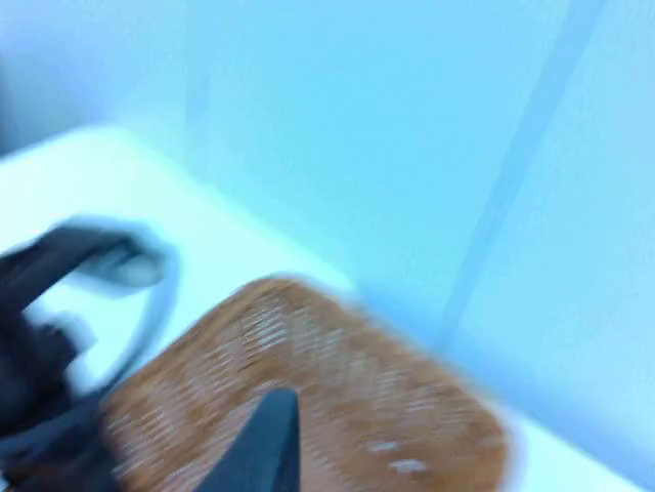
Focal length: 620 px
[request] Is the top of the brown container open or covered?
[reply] The top of the brown container is open.
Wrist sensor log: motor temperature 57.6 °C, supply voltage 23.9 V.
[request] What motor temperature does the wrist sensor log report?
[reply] The reported motor temperature is 57.6 °C.
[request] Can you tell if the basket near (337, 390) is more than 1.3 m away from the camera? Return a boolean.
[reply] false
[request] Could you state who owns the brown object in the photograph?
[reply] The photograph does not show its owner.
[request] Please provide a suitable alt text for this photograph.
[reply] A blurry view from a gripper shows a brown, slotted basket on a white surface beside a pale blue backdrop.
